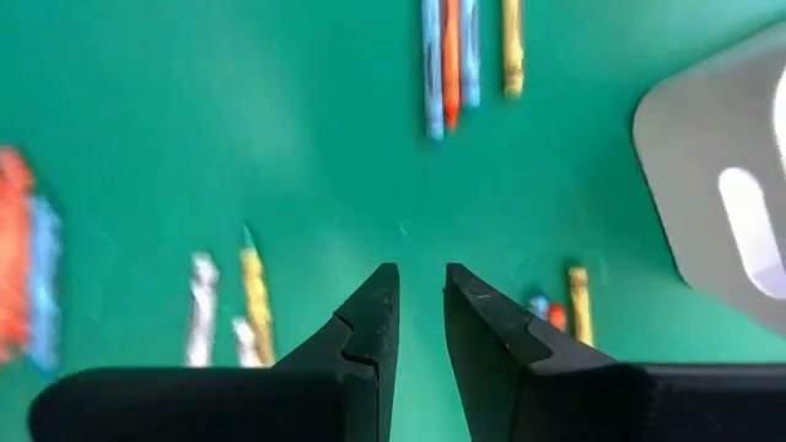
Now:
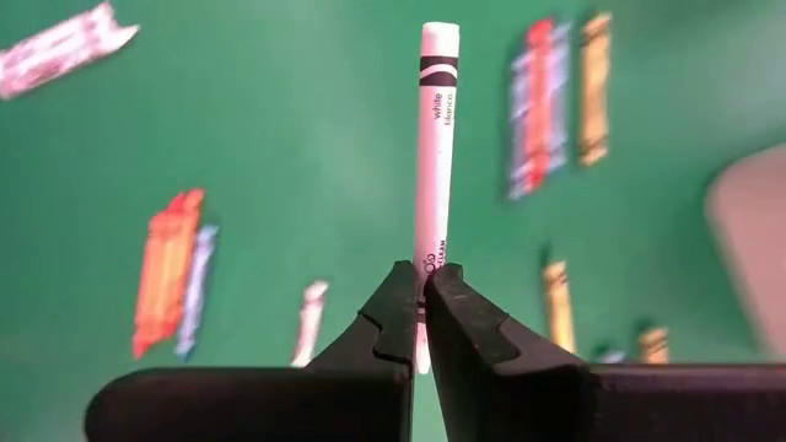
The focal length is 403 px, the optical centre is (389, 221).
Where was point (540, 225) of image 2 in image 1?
[463, 166]
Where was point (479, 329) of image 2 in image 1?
on the gripper
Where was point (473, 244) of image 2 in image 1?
[389, 193]
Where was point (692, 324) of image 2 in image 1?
[614, 260]
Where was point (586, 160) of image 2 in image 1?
[509, 89]
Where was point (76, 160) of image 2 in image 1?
out of view
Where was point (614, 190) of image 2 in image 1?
[539, 123]
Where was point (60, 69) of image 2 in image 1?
out of view
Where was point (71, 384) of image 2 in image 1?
out of view
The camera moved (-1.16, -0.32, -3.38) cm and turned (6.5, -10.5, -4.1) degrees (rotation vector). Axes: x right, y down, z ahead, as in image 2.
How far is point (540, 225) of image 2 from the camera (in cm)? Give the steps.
Match in image 1: (463, 166)
Lens distortion: small
Without the rotation = (463, 166) rotated by (-6.5, 10.5, 4.1) degrees = (544, 219)
Disparity in y = 219 − 225 = -6 px, too small to triangulate
Depth ≈ 23.0 cm
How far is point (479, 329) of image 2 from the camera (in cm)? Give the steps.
Match in image 1: it moves with the camera, so can't triangulate
Depth ≈ 7.1 cm
